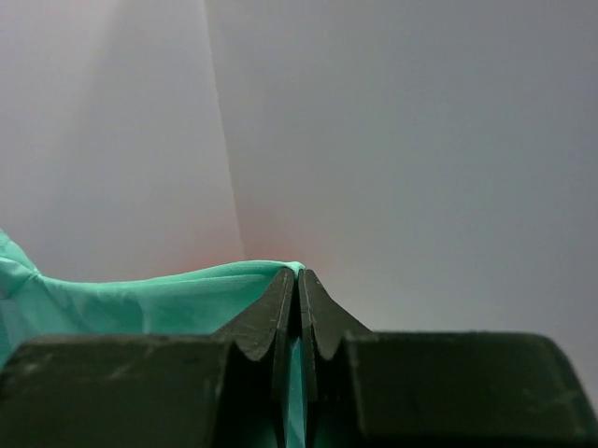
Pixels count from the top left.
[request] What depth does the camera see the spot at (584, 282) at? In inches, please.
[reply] Roughly 24.7 inches.
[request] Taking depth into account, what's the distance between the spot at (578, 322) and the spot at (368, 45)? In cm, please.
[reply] Roughly 64.5 centimeters.
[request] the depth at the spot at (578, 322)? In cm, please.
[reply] Roughly 65.6 centimeters.
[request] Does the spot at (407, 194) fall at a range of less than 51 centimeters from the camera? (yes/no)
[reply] No.
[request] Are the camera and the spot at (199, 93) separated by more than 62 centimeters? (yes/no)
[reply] Yes.
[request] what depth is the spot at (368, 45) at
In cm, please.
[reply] Roughly 71.2 centimeters.
